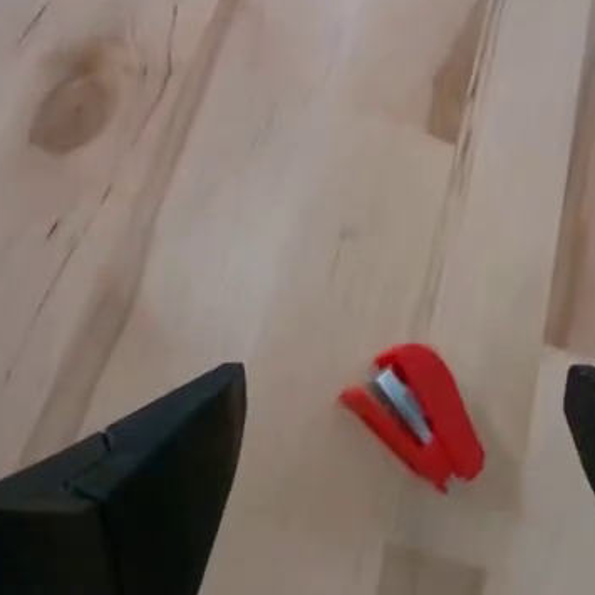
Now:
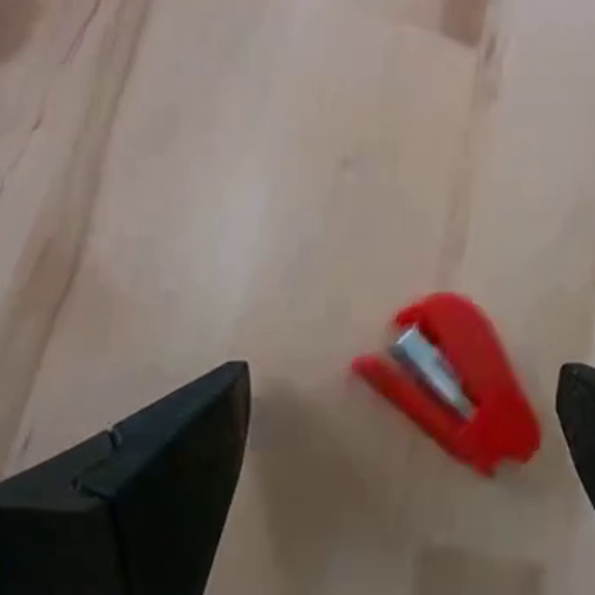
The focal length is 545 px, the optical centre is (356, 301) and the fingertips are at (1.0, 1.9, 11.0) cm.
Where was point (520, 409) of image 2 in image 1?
[469, 438]
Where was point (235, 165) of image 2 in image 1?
[258, 230]
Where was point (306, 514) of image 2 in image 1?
[291, 515]
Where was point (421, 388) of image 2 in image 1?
[392, 416]
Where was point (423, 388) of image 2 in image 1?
[393, 416]
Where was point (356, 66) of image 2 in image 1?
[357, 156]
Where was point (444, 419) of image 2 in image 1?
[409, 443]
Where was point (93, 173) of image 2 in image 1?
[147, 232]
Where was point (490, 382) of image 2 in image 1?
[447, 415]
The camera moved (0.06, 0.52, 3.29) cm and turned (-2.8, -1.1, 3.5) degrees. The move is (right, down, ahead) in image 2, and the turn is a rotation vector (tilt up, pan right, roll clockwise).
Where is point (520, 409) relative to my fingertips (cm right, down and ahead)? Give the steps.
Match in image 1: (469, 438)
Lens distortion: small
Without the rotation = (469, 438) rotated by (2.8, 1.1, -3.5) degrees = (486, 403)
Disparity in x = 486 - 520 = -34 px
Pixels from centre = 486 - 356 = 130 px
Depth = (focal length · move right - pixels from centre · move ahead) / disparity = (545 · 0.06 - 130 · 3.29) / (-34) = (32.7 - 427.7) / (-34) = -395 / (-34) = 11.6 cm
Right of the camera = (x - centre x) · depth / focal length = (520 - 356) · 11.6 / 545 = 3.5 cm
Down from the camera = (y - centre y) · depth / focal length = (409 - 301) · 11.6 / 545 = 2.3 cm
Offset = (right, down, depth) - fingertips = (3.5, 2.3, 11.6) - (1.0, 1.9, 11.0) = (2.5, 0.4, 0.6) cm
If I closed now, would that point be between the fingertips? maybe
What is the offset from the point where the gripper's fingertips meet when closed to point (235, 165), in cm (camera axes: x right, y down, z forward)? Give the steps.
Match in image 1: (258, 230)
Lens distortion: small
Without the rotation = (258, 230) rotated by (2.8, 1.1, -3.5) degrees = (263, 209)
Disparity in y = 209 - 165 = 44 px
Pixels from centre = 209 - 301 = -92 px
Depth = (focal length · move down - pixels from centre · move ahead) / disparity = (545 · 0.52 - (-92) · 3.29) / 44 = (283.4 - (-302.68)) / 44 = 586.08 / 44 = 13.3 cm
Right of the camera = (x - centre x) · depth / focal length = (235 - 356) · 13.3 / 545 = -3.0 cm
Down from the camera = (y - centre y) · depth / focal length = (165 - 301) · 13.3 / 545 = -3.3 cm
Offset = (right, down, depth) - fingertips = (-3.0, -3.3, 13.3) - (1.0, 1.9, 11.0) = (-4.0, -5.2, 2.3) cm
If I closed now, would that point be between the fingertips? no
